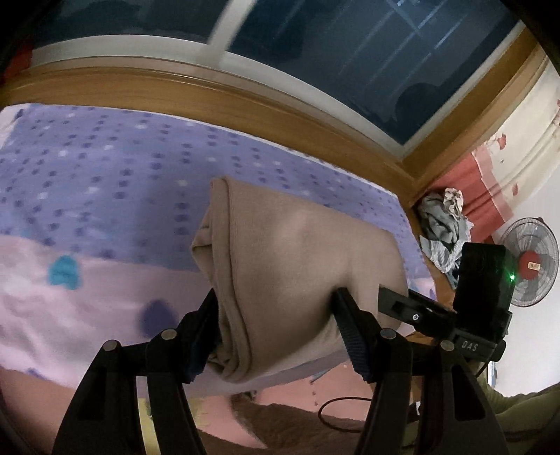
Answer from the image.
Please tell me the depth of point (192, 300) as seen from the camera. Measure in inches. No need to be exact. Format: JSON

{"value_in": 8}

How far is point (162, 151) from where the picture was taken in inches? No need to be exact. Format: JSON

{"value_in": 11}

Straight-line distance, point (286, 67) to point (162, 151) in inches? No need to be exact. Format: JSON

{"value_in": 13}

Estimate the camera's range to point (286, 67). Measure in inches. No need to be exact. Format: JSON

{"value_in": 15}

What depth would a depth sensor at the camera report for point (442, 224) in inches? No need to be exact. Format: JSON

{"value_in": 24}

